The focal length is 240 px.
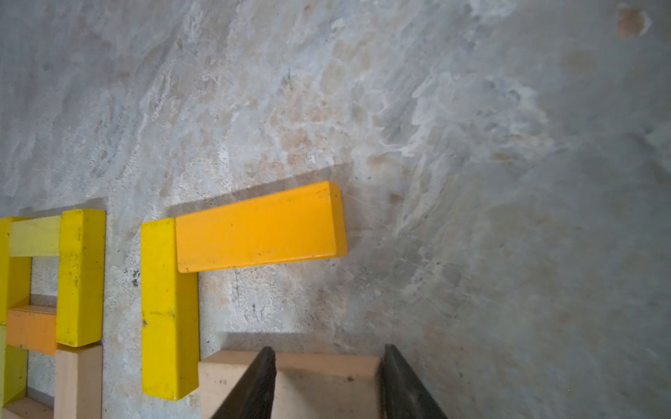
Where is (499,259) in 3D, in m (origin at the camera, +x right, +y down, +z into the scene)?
(0.065, 0.013, 0.087)

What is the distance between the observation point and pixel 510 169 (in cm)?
8.8

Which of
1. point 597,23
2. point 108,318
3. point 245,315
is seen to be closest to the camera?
point 597,23

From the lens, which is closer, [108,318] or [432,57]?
[432,57]

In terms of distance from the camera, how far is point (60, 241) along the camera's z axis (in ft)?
0.587

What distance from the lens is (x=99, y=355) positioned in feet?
0.568

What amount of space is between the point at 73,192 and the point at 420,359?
0.951 feet

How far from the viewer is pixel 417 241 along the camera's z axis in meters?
0.098

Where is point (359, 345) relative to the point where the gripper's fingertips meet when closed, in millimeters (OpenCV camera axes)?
(14, 1, 9)

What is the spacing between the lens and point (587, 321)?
7.7 centimetres

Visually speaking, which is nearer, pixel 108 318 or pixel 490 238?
pixel 490 238

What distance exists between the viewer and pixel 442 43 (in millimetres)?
99

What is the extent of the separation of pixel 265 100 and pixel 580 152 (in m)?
0.138

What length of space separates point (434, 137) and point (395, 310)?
70 mm

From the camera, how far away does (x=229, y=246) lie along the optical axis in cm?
11.4

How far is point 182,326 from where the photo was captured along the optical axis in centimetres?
12.9

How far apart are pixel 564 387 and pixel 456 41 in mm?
125

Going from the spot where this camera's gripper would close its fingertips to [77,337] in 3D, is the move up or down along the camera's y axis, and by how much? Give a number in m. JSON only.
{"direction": "down", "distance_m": 0.024}

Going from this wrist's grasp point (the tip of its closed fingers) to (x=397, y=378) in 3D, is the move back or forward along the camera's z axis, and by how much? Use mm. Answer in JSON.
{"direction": "back", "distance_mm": 20}

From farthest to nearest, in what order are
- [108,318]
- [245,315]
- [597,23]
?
[108,318]
[245,315]
[597,23]

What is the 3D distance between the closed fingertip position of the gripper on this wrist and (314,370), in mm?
8

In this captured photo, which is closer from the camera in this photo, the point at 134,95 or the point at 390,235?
the point at 390,235

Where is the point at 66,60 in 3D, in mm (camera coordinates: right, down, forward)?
(-245, -144, 223)

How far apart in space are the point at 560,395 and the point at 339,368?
75 mm

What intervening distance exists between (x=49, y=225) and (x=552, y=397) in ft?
1.052

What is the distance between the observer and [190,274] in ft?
0.448

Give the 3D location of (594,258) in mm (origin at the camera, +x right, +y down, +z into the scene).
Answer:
(89, 11, 78)
